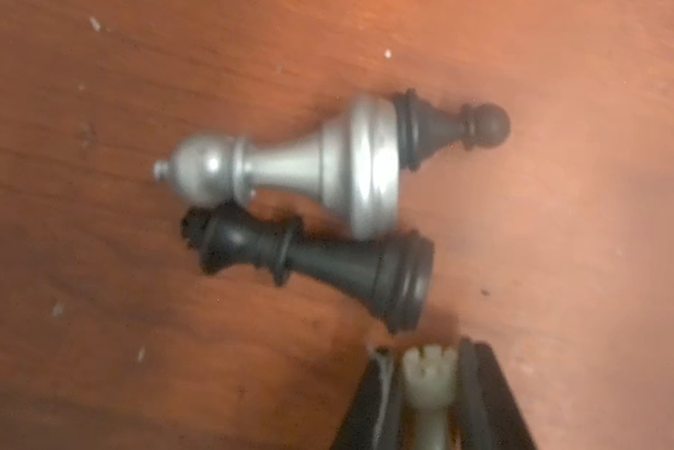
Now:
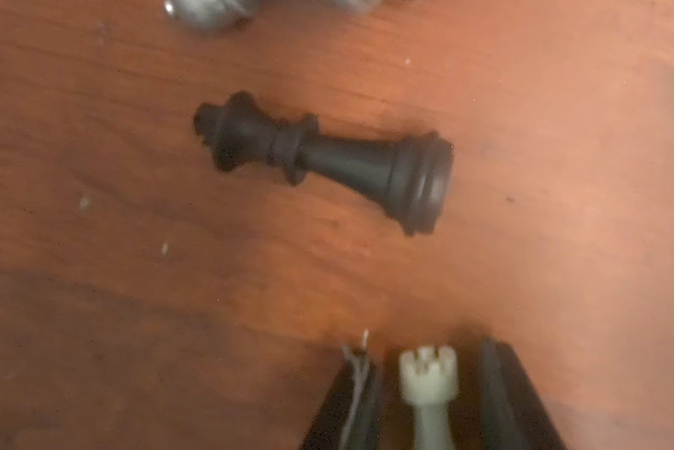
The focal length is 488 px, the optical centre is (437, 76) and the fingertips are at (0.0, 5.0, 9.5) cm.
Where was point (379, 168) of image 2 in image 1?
[365, 269]
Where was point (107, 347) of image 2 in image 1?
out of view
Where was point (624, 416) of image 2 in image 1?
out of view
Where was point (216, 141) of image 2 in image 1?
[204, 246]
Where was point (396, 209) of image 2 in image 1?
[381, 309]
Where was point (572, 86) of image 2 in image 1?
[540, 184]
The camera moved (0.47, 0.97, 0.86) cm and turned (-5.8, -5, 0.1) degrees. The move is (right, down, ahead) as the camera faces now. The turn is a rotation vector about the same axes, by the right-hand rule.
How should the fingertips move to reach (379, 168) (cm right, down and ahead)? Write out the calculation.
Match in image 1: (365, 269)
Lens distortion: small, but non-square pixels can throw off triangulation
Estimated depth ≈ 8.8 cm
Right of the camera ≈ -1.0 cm
Down from the camera ≈ 1.5 cm
From the fingertips = (right, down, depth) − fingertips = (-1.0, 1.5, 8.8) − (0.0, 5.0, 9.5) = (-1.0, -3.5, -0.7) cm
Would the fingertips close on that exact spot? no
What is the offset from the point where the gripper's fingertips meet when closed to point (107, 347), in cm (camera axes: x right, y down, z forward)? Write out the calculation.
Match in image 1: out of view, so can't triangulate
Estimated depth ≈ 10.0 cm
Right of the camera ≈ -6.8 cm
Down from the camera ≈ 5.2 cm
From the fingertips = (right, down, depth) − fingertips = (-6.8, 5.2, 10.0) − (0.0, 5.0, 9.5) = (-6.8, 0.2, 0.5) cm
Would the fingertips close on that exact spot? no
